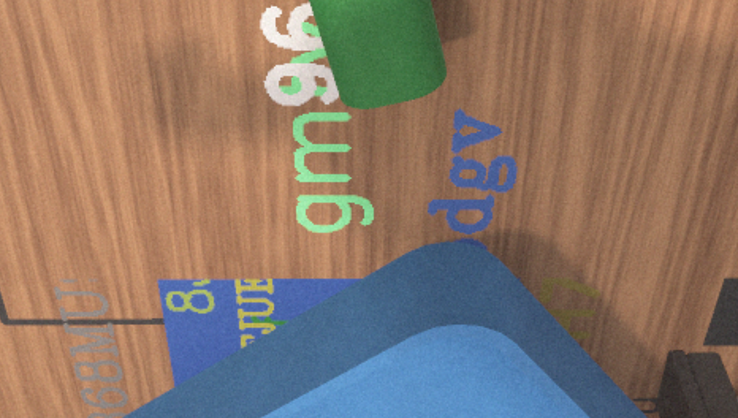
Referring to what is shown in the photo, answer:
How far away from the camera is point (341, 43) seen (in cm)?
25.0

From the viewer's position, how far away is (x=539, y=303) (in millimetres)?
349

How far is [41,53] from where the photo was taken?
28.0cm

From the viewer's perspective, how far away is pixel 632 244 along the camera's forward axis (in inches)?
13.09

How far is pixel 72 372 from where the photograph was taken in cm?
37.0

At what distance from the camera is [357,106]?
263 millimetres

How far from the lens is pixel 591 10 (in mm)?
273

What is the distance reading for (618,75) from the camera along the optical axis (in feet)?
0.944

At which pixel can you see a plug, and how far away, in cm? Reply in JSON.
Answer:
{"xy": [372, 10], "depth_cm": 24.2}
